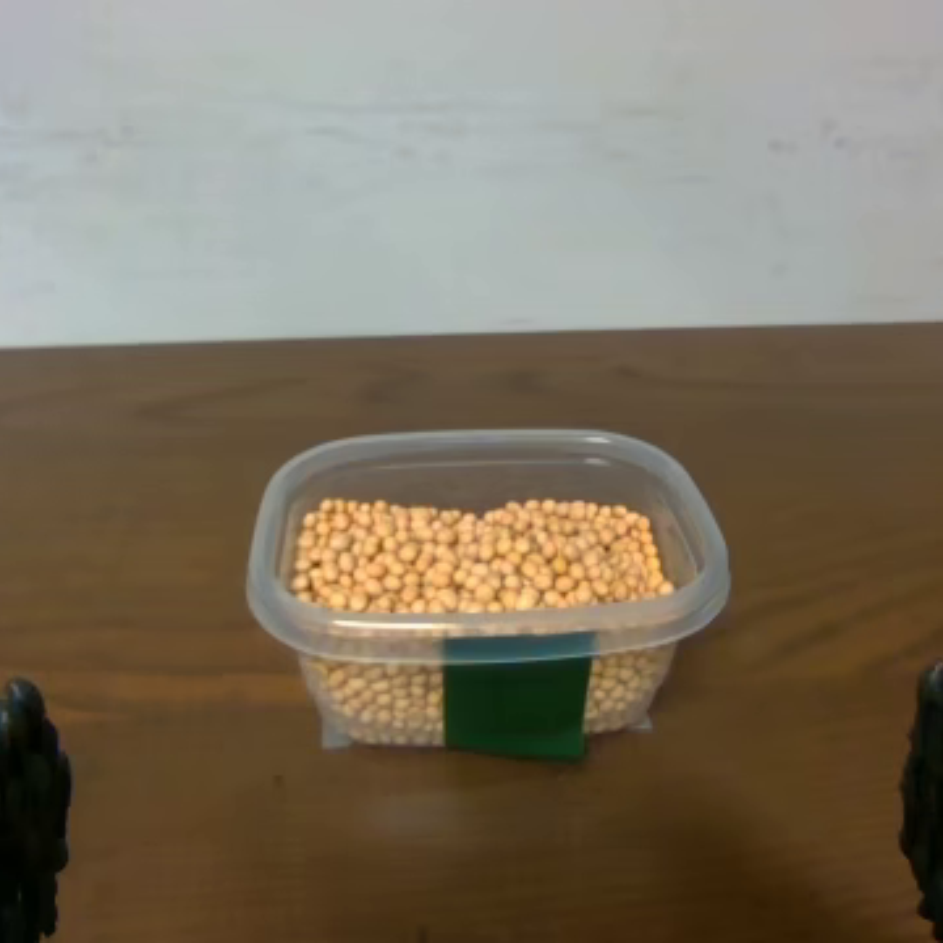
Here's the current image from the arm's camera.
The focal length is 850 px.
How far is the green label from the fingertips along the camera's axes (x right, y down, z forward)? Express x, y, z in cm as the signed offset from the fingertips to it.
(1.6, 3.2, 17.3)
